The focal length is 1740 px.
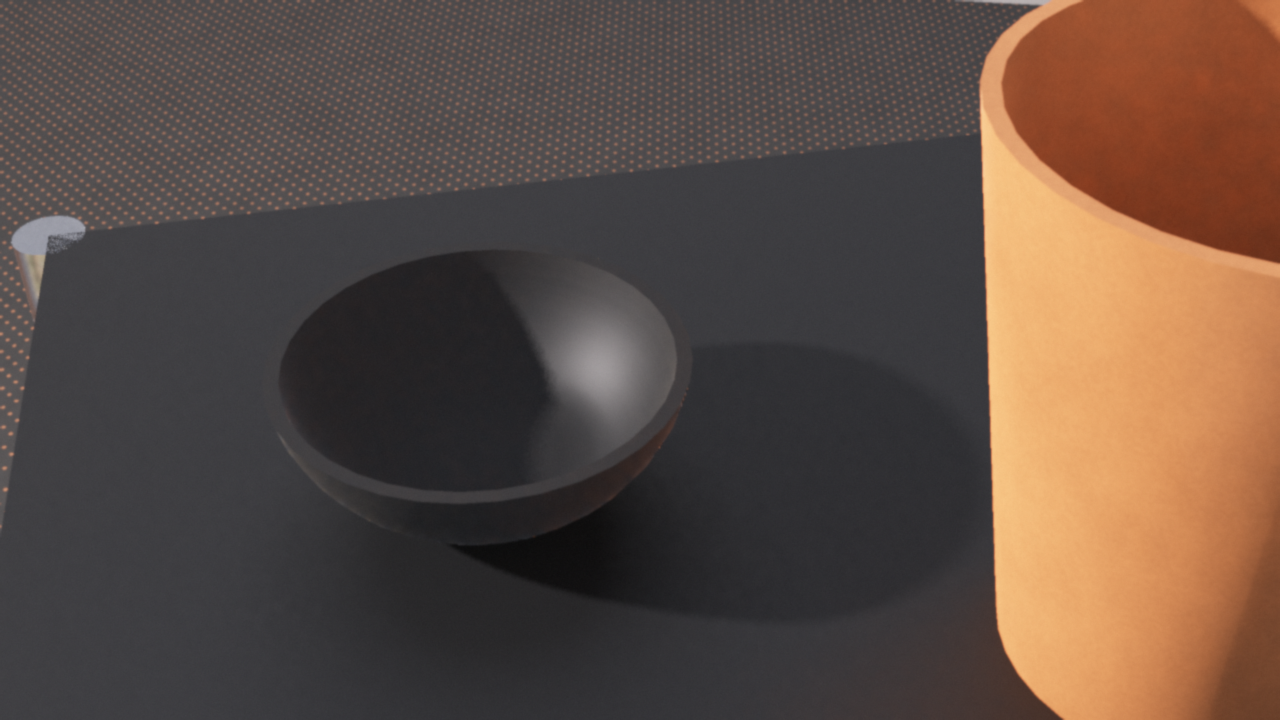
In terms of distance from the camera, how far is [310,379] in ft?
1.127

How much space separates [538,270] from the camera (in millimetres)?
363

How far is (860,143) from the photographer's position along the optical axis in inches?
96.56

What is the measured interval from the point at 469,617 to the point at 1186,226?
0.145 meters

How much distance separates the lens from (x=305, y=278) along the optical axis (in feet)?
1.329

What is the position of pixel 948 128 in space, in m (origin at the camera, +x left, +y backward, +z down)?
(-0.439, -2.482, -0.330)

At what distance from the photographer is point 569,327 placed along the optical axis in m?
0.363

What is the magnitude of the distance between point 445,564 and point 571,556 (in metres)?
0.024

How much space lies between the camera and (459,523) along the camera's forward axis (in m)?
0.305

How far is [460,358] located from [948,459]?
4.05 inches

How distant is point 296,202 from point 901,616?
2.116 meters

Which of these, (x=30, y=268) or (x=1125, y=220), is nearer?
(x=1125, y=220)

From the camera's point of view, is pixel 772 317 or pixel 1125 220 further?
pixel 772 317

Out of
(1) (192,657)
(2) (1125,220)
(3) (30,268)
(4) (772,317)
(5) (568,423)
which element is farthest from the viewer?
(3) (30,268)

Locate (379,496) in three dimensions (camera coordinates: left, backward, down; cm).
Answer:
(4.5, -30.3, 2.4)

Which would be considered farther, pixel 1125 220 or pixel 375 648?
pixel 375 648

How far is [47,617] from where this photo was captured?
0.319 meters

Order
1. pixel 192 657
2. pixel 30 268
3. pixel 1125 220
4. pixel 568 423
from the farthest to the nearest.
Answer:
pixel 30 268, pixel 568 423, pixel 192 657, pixel 1125 220

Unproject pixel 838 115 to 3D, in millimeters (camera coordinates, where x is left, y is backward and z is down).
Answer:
(-287, -2517, -353)

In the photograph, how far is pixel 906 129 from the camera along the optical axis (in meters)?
2.482

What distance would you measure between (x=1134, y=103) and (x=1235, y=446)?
77 mm

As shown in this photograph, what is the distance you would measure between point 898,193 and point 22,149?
2268 mm

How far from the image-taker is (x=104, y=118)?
100.19 inches
